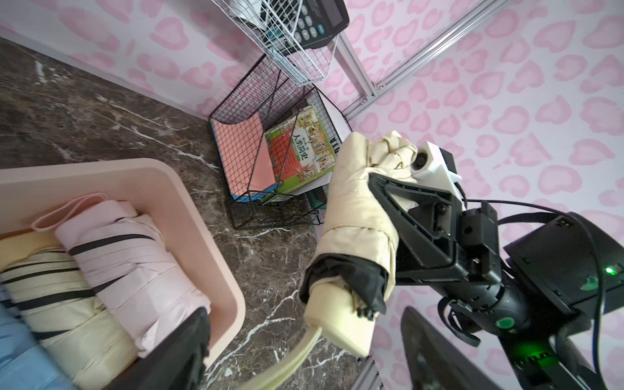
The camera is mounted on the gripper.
Gripper-to-folded cream umbrella at (358, 216) alignment offset, please. Use cm. No need to be exact.
right 4cm, up 1cm
What is the projected distance from the fingertips to the folded cream umbrella at (358, 216) along the approach direction? Use cm. No need to be exact.
7cm
Tell me how much farther the gripper must advance to line up with the storage box at (170, 201). Use cm. No need to be exact.
17cm
How far must the arm move sideways so the gripper is aligned with the storage box at (170, 201)? Use cm. No need to be exact.
left 16cm
